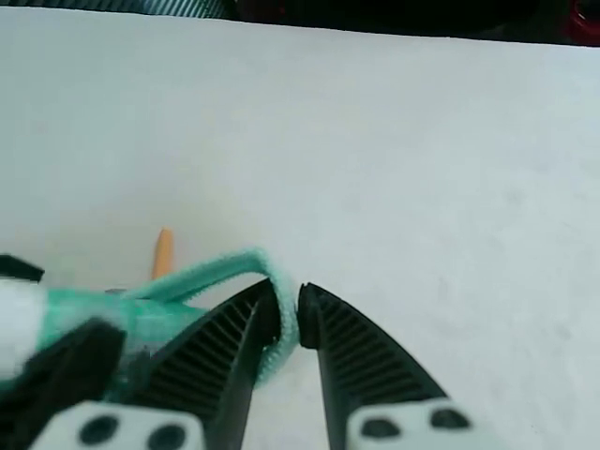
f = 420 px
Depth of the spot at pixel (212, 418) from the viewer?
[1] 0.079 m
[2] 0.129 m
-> 1
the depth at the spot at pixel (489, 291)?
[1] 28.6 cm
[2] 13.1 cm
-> 1
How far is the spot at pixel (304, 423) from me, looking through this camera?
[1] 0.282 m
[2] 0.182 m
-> 1
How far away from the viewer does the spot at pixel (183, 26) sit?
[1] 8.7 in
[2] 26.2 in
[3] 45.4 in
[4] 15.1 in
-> 4
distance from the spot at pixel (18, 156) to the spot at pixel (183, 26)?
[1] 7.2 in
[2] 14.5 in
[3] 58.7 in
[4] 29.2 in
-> 1
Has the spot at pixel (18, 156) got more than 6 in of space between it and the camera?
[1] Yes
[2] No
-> 1
